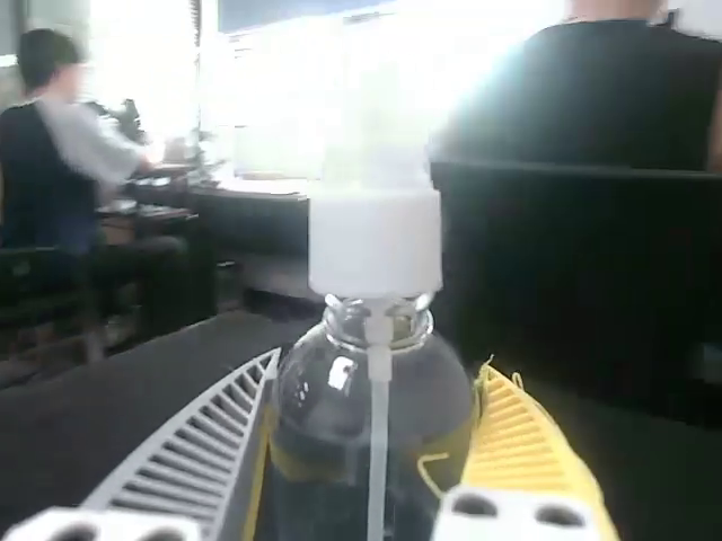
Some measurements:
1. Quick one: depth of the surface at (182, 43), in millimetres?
roughly 2794 mm
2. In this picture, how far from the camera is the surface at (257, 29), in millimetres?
roughly 2617 mm
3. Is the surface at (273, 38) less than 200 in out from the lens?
yes
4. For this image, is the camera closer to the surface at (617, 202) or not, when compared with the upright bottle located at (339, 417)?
no
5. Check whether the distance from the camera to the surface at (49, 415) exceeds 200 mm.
yes
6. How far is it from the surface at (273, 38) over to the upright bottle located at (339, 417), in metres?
roughly 2.774 m
